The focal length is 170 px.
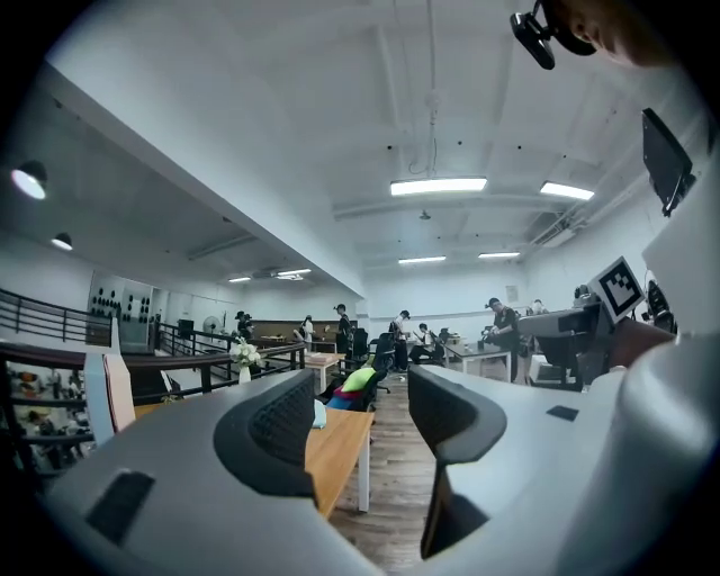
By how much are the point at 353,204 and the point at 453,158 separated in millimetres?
1938

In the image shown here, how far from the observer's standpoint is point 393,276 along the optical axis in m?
5.309

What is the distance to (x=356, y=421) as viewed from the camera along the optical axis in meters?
0.701

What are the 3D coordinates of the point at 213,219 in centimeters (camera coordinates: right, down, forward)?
(-326.9, -146.0, 292.4)

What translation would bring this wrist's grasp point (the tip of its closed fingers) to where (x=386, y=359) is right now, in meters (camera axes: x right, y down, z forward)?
(0.203, 0.550, 1.198)

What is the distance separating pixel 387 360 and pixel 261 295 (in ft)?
19.223

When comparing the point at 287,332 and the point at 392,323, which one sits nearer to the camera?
the point at 392,323

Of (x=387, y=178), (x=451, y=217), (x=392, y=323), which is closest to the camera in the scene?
(x=387, y=178)

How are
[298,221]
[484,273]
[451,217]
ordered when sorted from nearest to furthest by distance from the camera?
1. [298,221]
2. [451,217]
3. [484,273]

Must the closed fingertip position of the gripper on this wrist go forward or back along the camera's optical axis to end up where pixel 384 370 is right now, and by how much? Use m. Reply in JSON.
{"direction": "forward", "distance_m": 1.152}

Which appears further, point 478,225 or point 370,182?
point 478,225

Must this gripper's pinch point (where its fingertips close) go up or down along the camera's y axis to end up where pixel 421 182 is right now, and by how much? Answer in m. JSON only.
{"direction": "up", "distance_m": 1.218}

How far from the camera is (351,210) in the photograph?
3111 mm

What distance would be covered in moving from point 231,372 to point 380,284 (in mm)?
4454

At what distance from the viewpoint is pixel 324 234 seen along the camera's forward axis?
9.260 ft

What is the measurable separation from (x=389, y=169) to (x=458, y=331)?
4585 millimetres

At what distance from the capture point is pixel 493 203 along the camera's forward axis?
2.609 m

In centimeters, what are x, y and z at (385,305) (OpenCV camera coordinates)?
(77.5, 62.3, 523.3)

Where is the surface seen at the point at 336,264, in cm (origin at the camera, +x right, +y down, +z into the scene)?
(-46.0, -40.4, 327.2)

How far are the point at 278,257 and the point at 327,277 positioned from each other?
8.586ft

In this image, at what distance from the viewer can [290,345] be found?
182.3 cm

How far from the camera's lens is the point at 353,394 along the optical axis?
1.269 m

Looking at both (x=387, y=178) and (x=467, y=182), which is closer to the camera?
(x=467, y=182)

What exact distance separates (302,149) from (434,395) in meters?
2.833

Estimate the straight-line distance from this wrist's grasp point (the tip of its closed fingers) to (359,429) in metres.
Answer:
0.787

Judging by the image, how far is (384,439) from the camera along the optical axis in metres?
1.385

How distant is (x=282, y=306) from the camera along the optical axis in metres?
5.587
